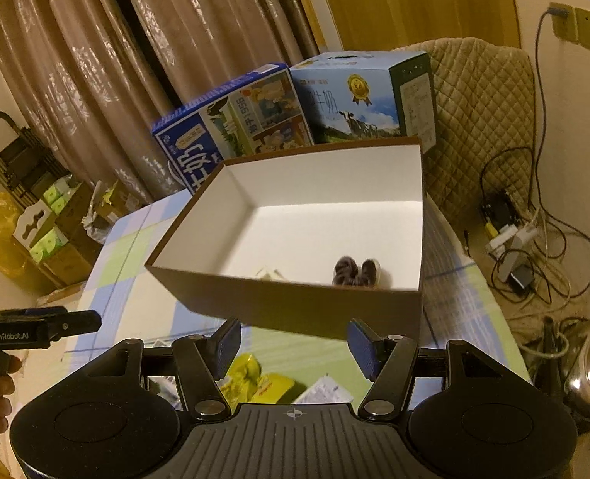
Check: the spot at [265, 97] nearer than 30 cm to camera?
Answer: no
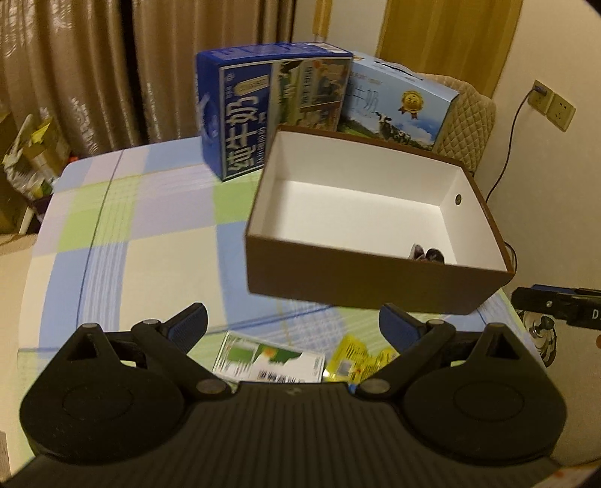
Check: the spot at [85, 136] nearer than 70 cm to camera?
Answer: no
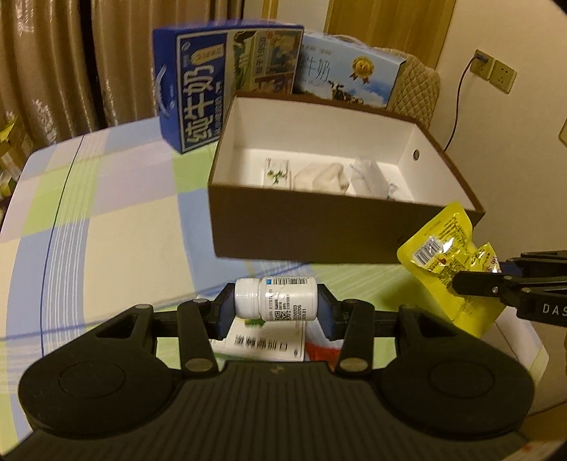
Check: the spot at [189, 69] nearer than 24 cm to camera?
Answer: no
